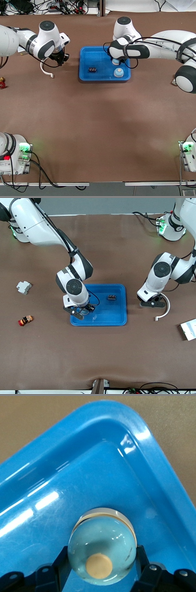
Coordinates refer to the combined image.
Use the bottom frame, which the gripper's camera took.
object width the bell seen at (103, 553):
0.056 meters
